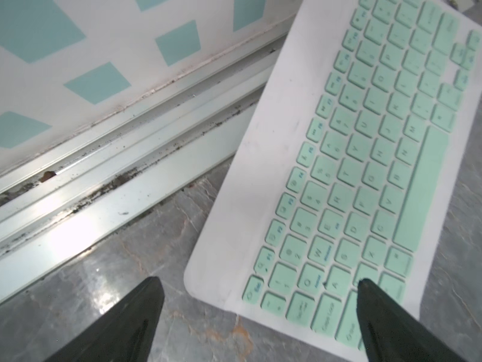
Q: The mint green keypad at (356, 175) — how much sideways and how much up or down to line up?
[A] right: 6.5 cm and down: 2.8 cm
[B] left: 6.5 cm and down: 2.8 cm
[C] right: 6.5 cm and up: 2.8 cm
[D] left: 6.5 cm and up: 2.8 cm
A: C
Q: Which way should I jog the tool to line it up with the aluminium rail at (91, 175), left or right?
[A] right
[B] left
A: B
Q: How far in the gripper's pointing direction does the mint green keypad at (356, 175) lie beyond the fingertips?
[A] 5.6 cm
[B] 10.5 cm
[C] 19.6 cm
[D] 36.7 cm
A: A
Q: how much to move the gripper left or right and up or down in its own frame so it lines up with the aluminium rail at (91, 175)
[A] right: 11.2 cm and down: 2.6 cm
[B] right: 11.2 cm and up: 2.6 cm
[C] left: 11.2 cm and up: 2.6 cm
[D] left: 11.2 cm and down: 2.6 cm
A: C
